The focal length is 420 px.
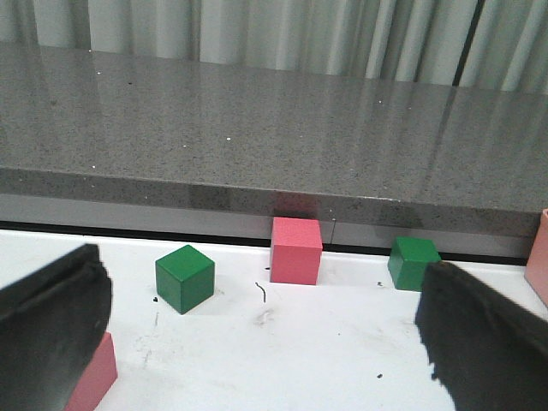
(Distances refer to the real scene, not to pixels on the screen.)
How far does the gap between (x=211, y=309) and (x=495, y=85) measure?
39.54 inches

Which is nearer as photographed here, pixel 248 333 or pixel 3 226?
pixel 248 333

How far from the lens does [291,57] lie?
1073mm

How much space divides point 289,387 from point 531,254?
1.232ft

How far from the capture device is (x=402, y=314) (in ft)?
1.622

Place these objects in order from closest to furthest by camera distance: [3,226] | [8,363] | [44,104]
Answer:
[8,363] → [3,226] → [44,104]

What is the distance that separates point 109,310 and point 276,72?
1004 millimetres

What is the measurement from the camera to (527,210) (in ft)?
1.798

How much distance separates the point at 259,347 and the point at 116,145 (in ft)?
1.163

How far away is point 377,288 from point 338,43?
0.704 metres

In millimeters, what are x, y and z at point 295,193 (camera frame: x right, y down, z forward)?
(27, 8, 538)

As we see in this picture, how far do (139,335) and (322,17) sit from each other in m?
0.870

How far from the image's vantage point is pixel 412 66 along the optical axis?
108.7 centimetres

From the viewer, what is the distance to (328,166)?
1.995ft

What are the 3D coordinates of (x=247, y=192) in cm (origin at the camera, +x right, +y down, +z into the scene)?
(-3.5, 0.7, 53.9)

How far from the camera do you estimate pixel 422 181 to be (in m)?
0.594

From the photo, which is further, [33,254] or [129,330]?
[33,254]

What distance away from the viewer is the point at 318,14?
1041mm

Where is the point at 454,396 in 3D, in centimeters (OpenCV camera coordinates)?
(3.7, 4.3, 8.7)

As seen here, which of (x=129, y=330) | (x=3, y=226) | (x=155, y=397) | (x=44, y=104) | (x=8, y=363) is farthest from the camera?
(x=44, y=104)

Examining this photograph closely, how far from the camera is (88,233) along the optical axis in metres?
0.580

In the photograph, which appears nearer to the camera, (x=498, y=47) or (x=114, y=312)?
(x=114, y=312)

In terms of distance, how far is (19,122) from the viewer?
64.5cm
